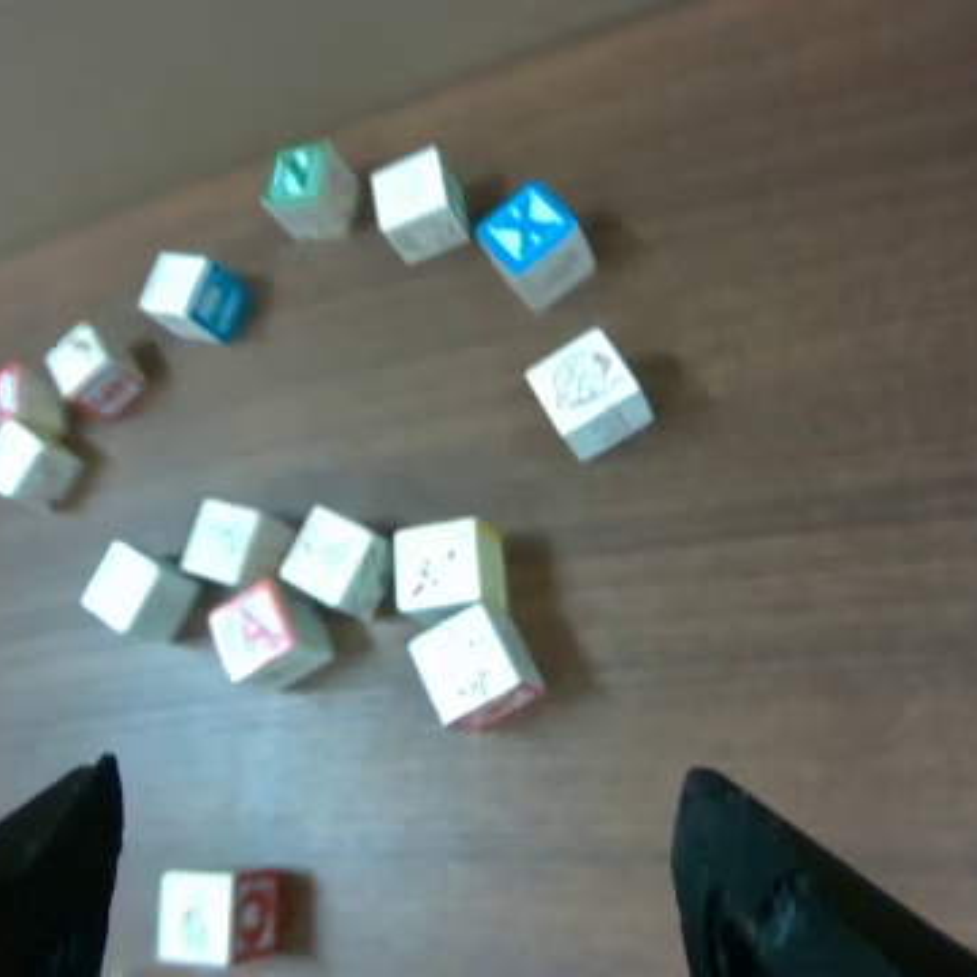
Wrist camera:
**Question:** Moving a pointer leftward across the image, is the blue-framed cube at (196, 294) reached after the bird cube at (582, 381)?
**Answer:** Yes

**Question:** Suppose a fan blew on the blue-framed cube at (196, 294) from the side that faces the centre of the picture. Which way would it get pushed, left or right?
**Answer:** Left

